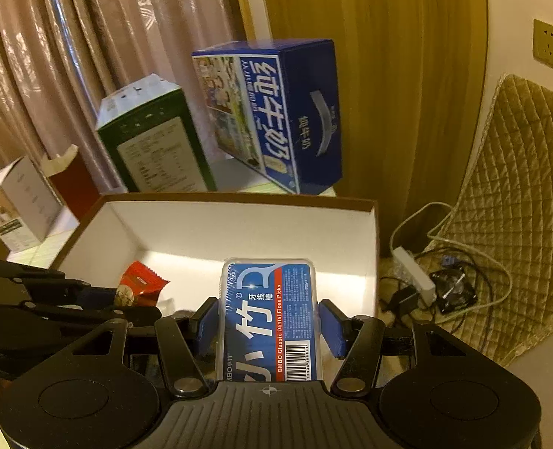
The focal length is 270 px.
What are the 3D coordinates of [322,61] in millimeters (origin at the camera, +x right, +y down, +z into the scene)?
(59, -205, 302)

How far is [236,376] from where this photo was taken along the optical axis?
0.11m

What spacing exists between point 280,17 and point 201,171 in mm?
294

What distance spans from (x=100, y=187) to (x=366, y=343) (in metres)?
1.68

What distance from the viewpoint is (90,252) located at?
11.89 inches

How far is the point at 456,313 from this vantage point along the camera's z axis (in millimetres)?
542

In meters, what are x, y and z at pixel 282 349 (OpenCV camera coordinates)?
(0.003, 0.057, 0.117)

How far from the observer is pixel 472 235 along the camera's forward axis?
56.6cm

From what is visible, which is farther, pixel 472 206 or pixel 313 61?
pixel 472 206

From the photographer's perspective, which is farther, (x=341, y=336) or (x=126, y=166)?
(x=126, y=166)

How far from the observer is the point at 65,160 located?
1.353 feet

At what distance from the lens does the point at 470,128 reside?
554 millimetres

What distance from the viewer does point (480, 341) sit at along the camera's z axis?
482 millimetres

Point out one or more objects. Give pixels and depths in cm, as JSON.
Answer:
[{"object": "floss case", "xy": [270, 315], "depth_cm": 12.7}]

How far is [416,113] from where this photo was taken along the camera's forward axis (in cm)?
52.0

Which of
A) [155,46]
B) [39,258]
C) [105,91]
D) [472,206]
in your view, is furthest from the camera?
[105,91]

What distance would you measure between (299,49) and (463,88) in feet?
1.54

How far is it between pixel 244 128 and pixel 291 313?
0.37 meters
